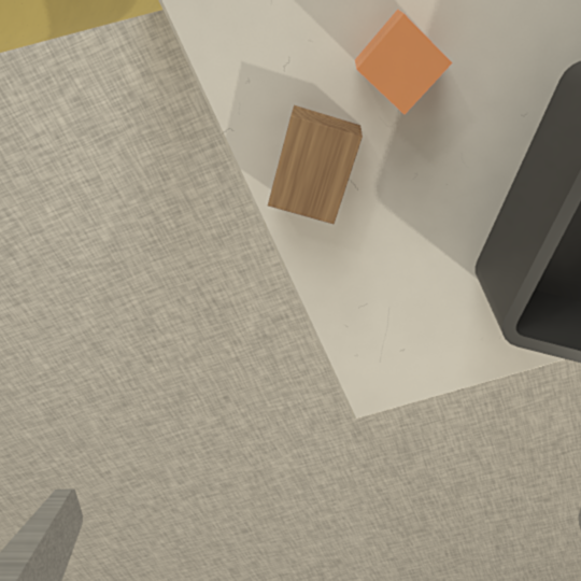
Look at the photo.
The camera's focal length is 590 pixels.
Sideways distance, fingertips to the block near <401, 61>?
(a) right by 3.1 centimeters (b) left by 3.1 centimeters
a
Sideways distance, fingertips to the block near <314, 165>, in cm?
Left by 0.7 centimeters
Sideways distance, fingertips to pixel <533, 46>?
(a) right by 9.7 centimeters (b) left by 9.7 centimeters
a
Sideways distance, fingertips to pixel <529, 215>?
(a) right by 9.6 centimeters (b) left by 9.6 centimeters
a
